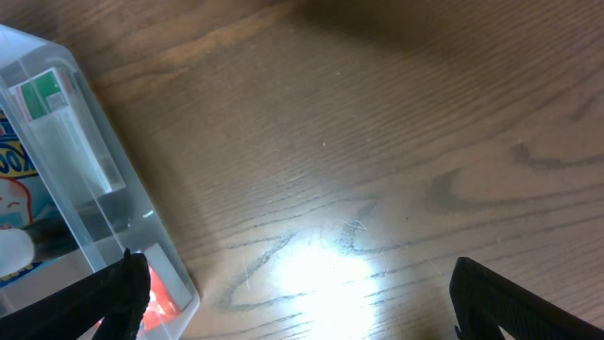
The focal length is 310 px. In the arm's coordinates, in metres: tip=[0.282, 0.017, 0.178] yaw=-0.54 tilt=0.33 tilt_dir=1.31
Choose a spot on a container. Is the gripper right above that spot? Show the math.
Container: at (59, 123)
Spot straight below the gripper: (320, 184)
Error right in the picture ≈ -0.232 m
Error up in the picture ≈ 0.056 m
Picture right, in the arm's axes = (cos(yaw), sin(yaw)) = (cos(-0.54), sin(-0.54)) = (0.858, -0.514)
Picture up, in the arm's axes = (-sin(yaw), cos(yaw)) = (0.514, 0.858)
Move = error right * picture right + error up * picture up = -0.232 * (0.858, -0.514) + 0.056 * (0.514, 0.858) = (-0.170, 0.167) m
Goal = tip + move = (0.282, 0.017) + (-0.170, 0.167) = (0.112, 0.184) m
Length of the move = sqrt((-0.170)^2 + 0.167^2) = 0.238 m
Lined up (within 0.02 m)? 0.238 >= 0.02, so no
